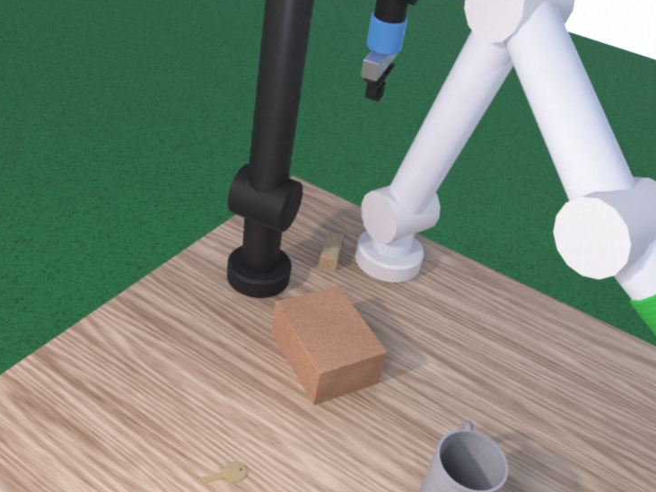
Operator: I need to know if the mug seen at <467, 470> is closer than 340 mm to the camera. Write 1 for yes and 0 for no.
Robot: 0
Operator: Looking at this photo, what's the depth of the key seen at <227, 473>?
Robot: 722 mm.
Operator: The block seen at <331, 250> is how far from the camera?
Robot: 1028 mm.
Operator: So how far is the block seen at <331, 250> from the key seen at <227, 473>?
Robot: 412 mm.
